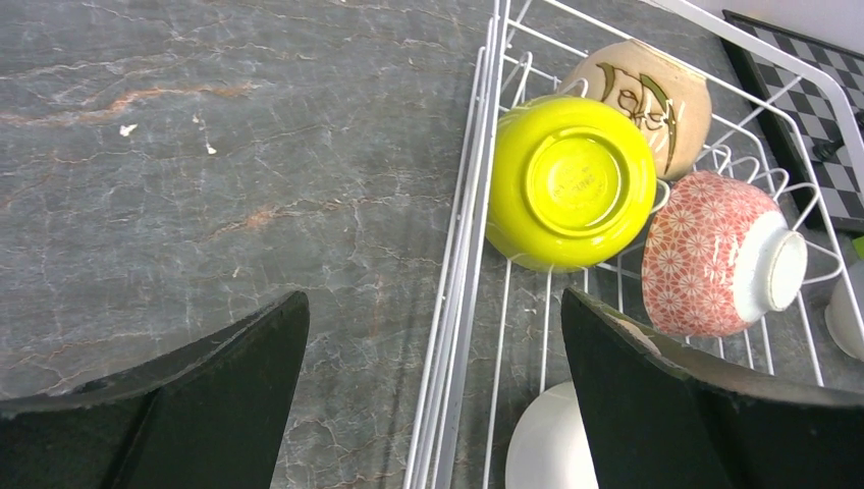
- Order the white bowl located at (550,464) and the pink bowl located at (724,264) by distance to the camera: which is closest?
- the white bowl
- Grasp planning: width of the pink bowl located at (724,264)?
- 9.3 cm
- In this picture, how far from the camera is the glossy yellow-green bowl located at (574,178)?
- 23.5 cm
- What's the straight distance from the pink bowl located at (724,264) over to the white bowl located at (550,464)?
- 15.0 cm
